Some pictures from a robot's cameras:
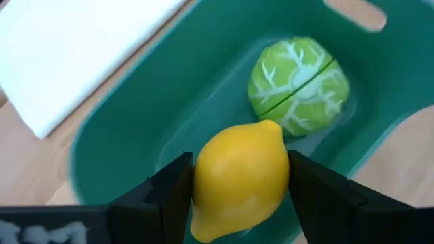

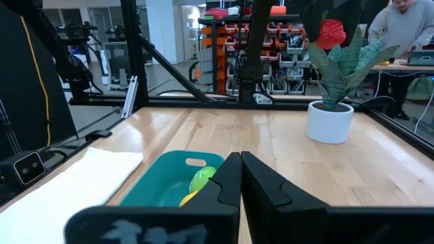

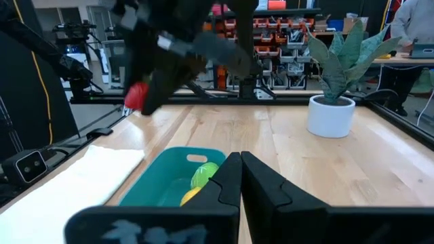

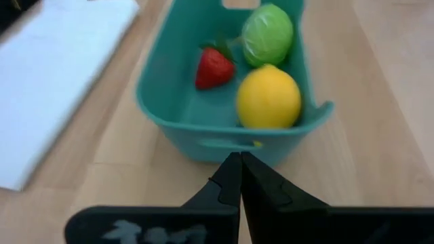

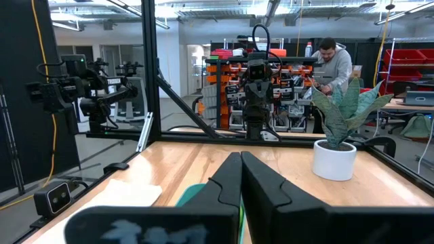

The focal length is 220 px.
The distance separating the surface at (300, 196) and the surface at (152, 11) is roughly 0.84 metres.
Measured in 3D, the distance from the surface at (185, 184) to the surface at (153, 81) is 0.42 metres.
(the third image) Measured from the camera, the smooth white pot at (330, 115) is 0.49 metres away.
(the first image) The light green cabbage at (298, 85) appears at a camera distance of 0.12 metres.
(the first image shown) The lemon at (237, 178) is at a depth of 0.09 metres.
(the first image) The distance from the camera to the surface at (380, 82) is 0.12 metres.
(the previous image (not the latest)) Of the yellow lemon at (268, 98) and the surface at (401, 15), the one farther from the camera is the surface at (401, 15).
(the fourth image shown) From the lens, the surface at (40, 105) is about 0.20 metres away.
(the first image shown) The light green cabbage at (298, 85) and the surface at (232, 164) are 0.06 metres apart.
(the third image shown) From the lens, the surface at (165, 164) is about 0.34 metres away.
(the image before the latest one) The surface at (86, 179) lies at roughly 0.17 metres from the camera.
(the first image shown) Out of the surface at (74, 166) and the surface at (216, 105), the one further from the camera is the surface at (216, 105).
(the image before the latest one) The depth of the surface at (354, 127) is 0.18 metres.
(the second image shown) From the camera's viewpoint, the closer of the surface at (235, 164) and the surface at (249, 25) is the surface at (235, 164).
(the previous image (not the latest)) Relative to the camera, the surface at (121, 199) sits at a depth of 0.16 metres.
